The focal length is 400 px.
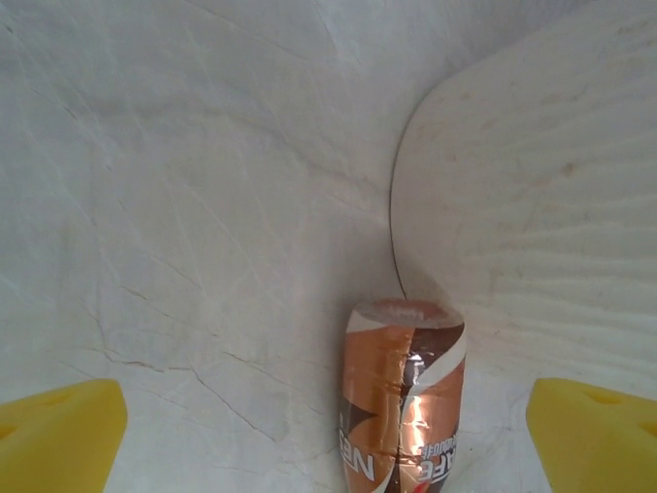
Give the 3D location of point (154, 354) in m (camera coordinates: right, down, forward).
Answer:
(-0.071, 0.045, 0.169)

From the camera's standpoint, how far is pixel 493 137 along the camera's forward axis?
0.617 feet

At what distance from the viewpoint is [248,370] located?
19.3cm

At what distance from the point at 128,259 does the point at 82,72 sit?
7.5cm

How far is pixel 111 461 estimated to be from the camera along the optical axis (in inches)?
3.51

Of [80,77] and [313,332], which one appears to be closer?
[80,77]

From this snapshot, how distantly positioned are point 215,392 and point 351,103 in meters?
0.169

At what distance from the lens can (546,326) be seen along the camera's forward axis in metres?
0.174

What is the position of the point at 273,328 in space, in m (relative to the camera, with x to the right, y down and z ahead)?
(-0.024, 0.040, 0.201)

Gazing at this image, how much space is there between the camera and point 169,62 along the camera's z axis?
174 millimetres

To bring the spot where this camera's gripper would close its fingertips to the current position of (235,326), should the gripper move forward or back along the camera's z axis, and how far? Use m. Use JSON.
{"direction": "forward", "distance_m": 0.097}

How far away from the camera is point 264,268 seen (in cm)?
19.8

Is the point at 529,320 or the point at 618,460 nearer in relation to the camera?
the point at 618,460

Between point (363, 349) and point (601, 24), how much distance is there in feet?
0.561

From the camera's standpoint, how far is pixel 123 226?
163 millimetres

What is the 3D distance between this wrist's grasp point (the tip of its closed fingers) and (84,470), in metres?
0.051

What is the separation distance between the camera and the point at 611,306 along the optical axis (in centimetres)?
14.7

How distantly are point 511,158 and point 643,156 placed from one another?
50mm

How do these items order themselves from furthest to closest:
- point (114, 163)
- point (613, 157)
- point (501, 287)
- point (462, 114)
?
point (462, 114), point (501, 287), point (114, 163), point (613, 157)

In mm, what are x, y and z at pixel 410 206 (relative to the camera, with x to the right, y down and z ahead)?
(50, -23, 229)

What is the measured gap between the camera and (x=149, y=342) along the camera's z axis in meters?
0.168

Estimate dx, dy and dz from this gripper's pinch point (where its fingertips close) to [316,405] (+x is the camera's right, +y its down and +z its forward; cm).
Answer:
(-0.4, 4.9, 12.2)

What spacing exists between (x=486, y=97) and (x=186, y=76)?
0.479 ft

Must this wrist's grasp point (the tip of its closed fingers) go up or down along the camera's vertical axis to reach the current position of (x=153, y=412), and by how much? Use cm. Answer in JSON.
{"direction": "down", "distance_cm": 3.4}

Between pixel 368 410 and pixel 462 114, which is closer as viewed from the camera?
pixel 368 410

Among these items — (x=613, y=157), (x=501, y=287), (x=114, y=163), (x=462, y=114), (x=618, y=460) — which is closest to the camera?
(x=618, y=460)

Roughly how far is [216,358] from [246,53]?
5.73 inches
